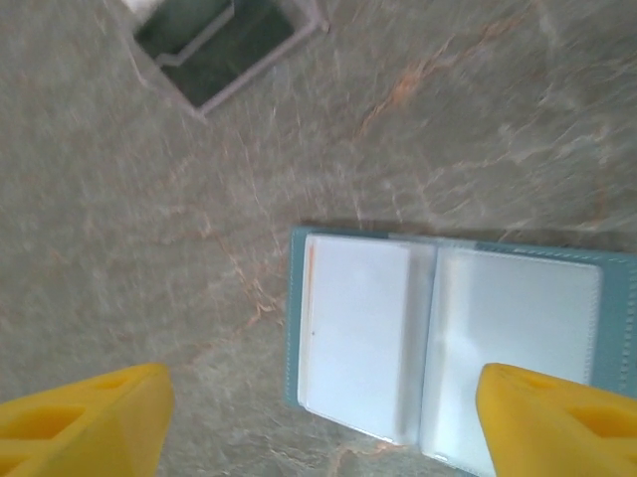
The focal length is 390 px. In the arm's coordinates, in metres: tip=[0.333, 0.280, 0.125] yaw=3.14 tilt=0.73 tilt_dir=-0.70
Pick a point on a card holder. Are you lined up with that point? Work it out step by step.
Card holder: at (448, 339)
Where the gripper would land, going straight down: (445, 311)
Error right in the image ≈ 0.001 m
Error up in the image ≈ -0.013 m
Image right, in the arm's axes = (cos(yaw), sin(yaw)) = (cos(3.14), sin(3.14)) = (-1.000, 0.002)
Image up, in the arm's axes = (-sin(yaw), cos(yaw)) = (-0.002, -1.000)
Move = error right × image right + error up × image up = 0.001 × (-1.000, 0.002) + (-0.013) × (-0.002, -1.000) = (-0.001, 0.013) m
Goal = tip + move = (0.333, 0.280) + (-0.001, 0.013) = (0.332, 0.293) m
Distance to move = √((-0.001)² + 0.013²) = 0.013 m
Lined up (within 0.02 m)? 0.013 < 0.02, so yes
